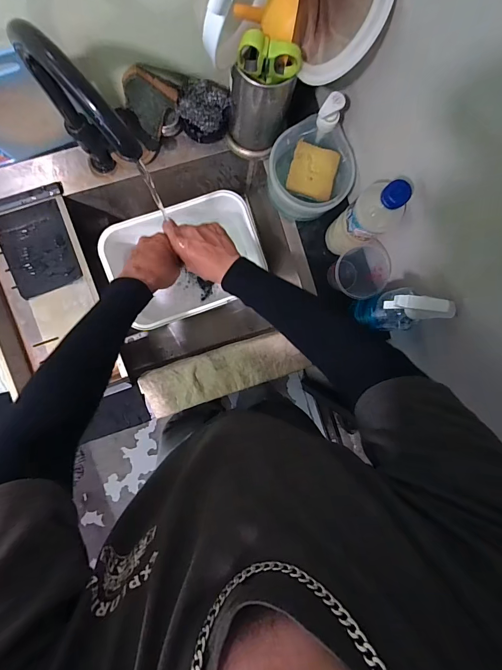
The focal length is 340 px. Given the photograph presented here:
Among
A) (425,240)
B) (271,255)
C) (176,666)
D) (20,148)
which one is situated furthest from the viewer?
(271,255)

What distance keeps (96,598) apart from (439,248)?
0.51 m

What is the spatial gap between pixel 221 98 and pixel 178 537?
578mm

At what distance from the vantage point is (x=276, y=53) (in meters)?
0.41

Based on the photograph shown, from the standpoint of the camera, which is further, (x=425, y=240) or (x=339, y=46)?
(x=425, y=240)

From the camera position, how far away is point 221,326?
815mm

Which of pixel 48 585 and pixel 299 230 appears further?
pixel 299 230

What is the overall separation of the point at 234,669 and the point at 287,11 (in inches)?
23.21

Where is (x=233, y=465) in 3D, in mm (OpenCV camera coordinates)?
(-19, 134, 348)

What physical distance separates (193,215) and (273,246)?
0.630 ft

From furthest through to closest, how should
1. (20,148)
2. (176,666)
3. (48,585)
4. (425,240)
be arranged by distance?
(20,148)
(425,240)
(48,585)
(176,666)

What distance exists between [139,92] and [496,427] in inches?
26.96

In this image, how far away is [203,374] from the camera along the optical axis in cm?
62.0

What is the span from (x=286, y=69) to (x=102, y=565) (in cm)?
58.2

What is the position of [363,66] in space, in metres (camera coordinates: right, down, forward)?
(0.161, -0.383, 0.482)

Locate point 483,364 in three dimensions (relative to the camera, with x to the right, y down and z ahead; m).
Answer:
(0.292, 0.038, 0.424)

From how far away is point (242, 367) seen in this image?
24.59 inches

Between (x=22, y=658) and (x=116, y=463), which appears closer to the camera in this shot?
(x=22, y=658)

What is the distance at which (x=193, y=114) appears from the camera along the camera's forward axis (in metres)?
0.56

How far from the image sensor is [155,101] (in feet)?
1.71

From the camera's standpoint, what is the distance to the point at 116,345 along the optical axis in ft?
1.40

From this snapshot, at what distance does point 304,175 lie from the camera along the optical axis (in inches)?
22.22

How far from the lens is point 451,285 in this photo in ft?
1.46
